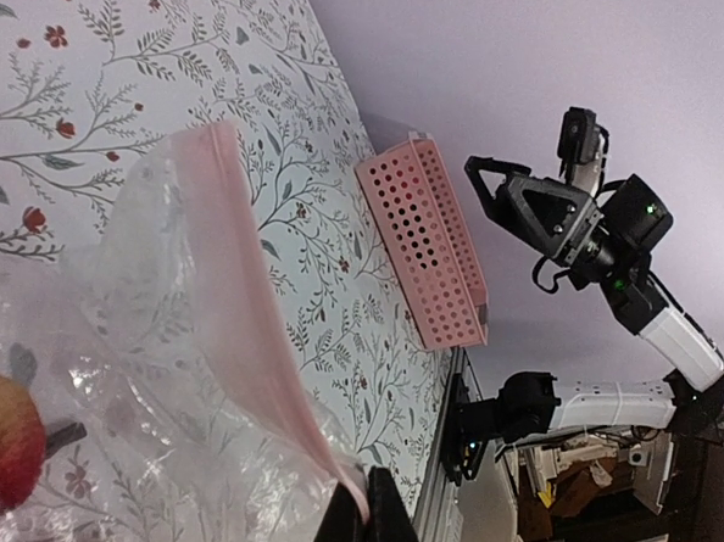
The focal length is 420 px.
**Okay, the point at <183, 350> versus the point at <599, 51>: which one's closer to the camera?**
point at <183, 350>

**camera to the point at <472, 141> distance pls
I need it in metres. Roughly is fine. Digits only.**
0.64

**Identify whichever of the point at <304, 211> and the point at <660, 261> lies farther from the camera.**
point at <660, 261>

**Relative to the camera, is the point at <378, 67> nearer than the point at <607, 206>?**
Nope.

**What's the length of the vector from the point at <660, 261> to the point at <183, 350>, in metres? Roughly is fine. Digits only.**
0.75

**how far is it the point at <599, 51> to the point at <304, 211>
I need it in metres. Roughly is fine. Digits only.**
0.55

